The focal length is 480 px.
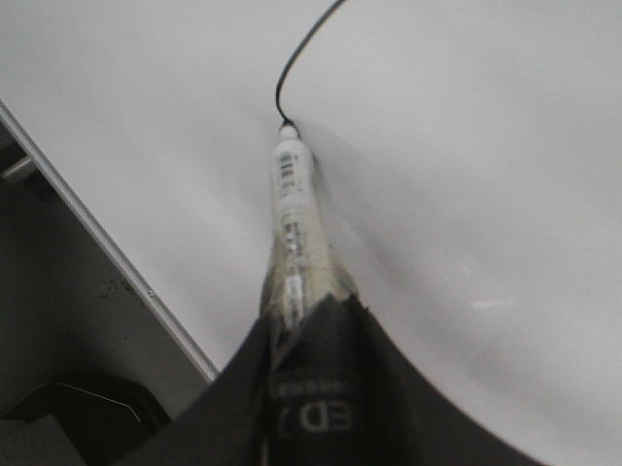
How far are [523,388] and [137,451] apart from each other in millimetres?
136

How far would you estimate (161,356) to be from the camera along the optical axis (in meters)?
0.98

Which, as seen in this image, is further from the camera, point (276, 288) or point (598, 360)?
point (598, 360)

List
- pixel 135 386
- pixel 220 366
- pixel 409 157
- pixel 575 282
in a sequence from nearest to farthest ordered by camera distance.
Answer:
1. pixel 575 282
2. pixel 409 157
3. pixel 220 366
4. pixel 135 386

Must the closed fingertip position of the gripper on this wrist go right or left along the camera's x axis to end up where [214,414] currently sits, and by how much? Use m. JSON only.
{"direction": "left", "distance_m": 0.017}

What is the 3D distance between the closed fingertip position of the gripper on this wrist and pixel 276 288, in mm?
19

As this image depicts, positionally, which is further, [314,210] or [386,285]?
[386,285]

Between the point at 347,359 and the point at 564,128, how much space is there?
0.286ft

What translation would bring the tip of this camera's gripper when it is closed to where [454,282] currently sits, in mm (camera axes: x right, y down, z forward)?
(47, -11, 47)

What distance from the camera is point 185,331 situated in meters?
0.31

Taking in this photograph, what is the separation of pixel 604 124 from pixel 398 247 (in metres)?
0.07

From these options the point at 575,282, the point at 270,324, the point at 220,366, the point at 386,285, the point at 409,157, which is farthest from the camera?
the point at 220,366

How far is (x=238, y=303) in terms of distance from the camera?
0.822ft

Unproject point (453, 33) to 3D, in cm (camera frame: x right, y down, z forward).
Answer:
(4.1, -5.4, 13.7)

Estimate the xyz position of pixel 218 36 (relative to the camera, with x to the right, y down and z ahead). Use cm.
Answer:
(-3.7, -7.6, 19.6)

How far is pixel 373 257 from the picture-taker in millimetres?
182

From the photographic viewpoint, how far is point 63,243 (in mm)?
1053

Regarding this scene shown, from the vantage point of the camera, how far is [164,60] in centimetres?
22.2

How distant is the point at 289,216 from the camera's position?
0.443 feet

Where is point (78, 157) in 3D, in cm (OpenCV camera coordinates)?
(-14.7, -4.1, 30.8)

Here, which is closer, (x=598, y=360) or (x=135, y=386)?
(x=598, y=360)

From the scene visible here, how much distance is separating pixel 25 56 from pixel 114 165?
0.297ft

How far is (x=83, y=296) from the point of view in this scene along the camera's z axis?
3.334ft

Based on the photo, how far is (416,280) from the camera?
0.568 ft

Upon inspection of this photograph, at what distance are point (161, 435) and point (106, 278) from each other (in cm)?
104.8

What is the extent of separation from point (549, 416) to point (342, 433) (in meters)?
0.12

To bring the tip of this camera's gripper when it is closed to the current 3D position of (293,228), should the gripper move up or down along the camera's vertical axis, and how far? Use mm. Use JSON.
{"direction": "up", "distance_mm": 30}
